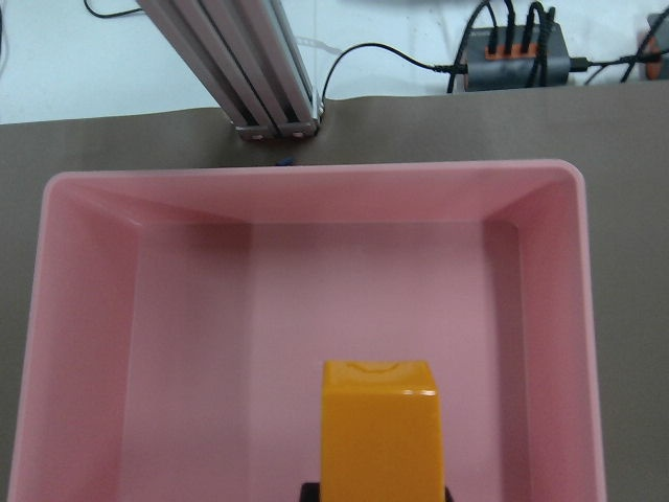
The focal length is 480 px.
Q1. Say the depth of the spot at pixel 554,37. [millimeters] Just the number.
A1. 467

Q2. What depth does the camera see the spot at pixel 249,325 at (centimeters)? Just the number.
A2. 37

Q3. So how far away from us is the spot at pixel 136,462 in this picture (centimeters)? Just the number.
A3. 37

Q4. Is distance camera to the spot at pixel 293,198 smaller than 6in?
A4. Nope.

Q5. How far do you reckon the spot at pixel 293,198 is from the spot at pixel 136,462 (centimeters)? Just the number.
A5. 24

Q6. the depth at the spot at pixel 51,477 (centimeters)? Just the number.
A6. 30

